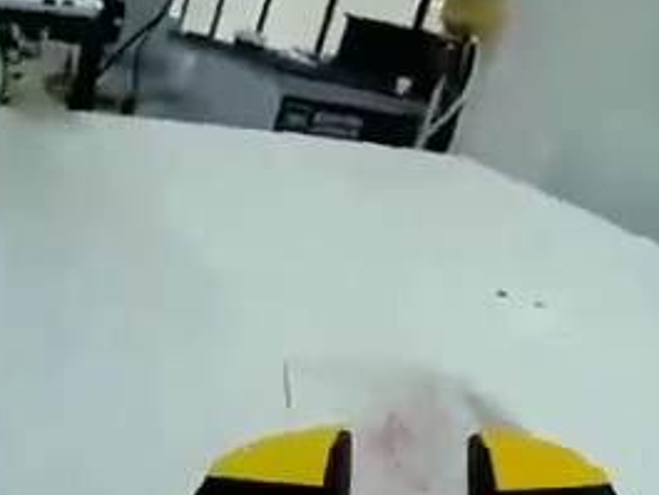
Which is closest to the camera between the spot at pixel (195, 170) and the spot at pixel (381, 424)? the spot at pixel (381, 424)
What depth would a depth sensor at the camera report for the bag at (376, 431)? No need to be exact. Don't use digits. nine inches
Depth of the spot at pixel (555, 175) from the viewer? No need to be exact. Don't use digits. ninety-eight inches
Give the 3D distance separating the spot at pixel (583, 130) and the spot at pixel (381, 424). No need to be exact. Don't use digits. one hundred one inches
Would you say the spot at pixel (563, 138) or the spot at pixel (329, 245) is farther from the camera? the spot at pixel (563, 138)
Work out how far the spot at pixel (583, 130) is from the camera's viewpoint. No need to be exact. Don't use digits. ninety-four inches
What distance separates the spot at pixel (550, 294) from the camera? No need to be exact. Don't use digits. seventeen inches
